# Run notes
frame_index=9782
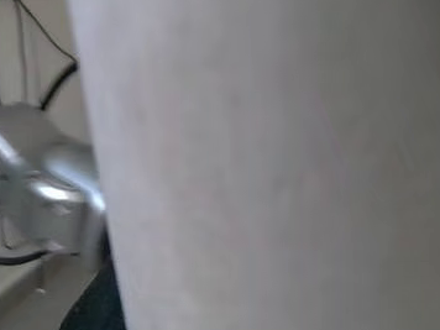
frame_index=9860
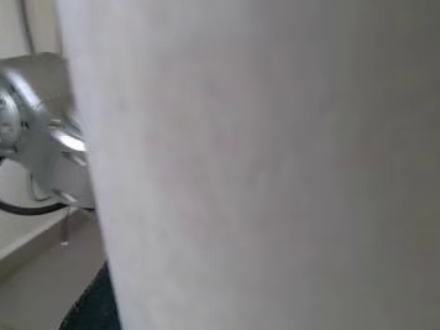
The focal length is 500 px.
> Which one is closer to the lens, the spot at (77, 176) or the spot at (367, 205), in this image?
The spot at (367, 205)
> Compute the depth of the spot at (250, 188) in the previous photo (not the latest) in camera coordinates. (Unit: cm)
5.2cm
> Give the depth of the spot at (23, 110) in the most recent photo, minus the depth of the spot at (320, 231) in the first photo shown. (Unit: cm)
22.9cm
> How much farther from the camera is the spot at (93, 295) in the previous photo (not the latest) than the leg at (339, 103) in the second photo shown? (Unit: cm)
2.8cm
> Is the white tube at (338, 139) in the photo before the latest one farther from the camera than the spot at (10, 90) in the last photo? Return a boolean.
False
